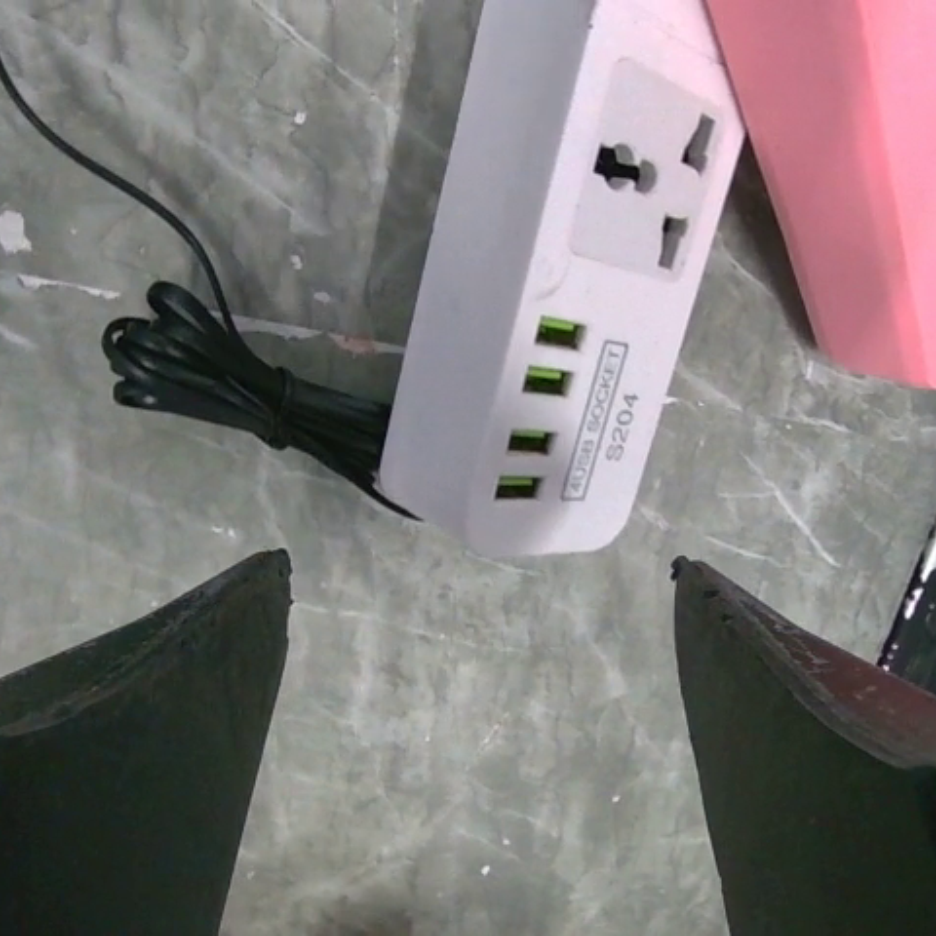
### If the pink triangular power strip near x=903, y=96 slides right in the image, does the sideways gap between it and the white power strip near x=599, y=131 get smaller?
no

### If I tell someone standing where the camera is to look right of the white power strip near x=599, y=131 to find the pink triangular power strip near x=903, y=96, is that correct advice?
yes

